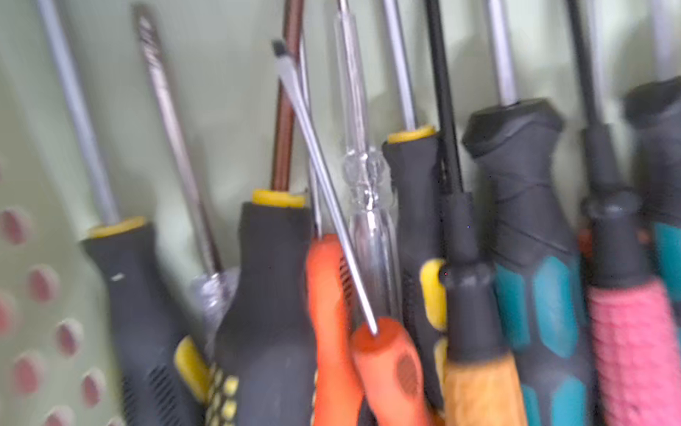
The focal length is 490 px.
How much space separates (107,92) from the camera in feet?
0.495

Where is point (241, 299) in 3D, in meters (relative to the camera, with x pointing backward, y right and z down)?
(-0.140, -0.025, 0.022)

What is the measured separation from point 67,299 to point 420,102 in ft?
0.352

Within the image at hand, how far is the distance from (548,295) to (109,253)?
0.121 metres

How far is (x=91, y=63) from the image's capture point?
14.9 cm

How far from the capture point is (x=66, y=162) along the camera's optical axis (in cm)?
15.5

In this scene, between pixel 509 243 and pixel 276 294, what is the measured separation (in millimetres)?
66

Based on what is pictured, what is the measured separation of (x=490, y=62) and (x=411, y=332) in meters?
0.080

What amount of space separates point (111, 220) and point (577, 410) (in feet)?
0.478

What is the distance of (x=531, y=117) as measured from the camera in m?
0.126

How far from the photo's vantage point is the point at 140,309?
150 millimetres

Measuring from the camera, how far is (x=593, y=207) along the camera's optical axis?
0.423 feet

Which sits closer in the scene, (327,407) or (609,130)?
(609,130)

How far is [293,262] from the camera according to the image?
0.462 feet

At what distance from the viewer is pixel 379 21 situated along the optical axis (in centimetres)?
14.2

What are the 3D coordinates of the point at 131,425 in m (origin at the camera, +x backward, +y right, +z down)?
(-0.153, -0.056, 0.055)

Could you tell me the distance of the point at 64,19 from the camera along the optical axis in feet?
0.478

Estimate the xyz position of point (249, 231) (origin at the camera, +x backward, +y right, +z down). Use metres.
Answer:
(-0.141, -0.023, 0.005)

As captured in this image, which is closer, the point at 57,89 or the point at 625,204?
the point at 625,204

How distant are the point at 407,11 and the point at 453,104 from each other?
2.8 centimetres

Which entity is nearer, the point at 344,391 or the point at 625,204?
the point at 625,204
